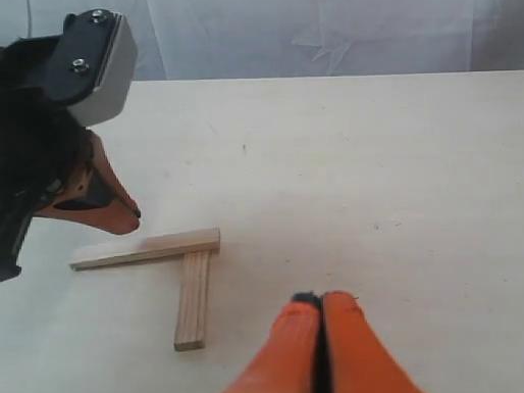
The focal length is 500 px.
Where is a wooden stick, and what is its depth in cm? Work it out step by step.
Position in the image: (194, 298)
Endpoints: (180, 300), (207, 302)
Size in pixels = sqrt((207 - 180)**2 + (302 - 300)**2) = 27 px
True size ~ 1.9 cm
Distance = focal length * true size / size in pixels = 500 * 1.9 / 27 = 35.2 cm
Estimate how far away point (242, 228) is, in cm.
42.2
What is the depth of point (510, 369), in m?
0.307
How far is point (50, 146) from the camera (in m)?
0.234
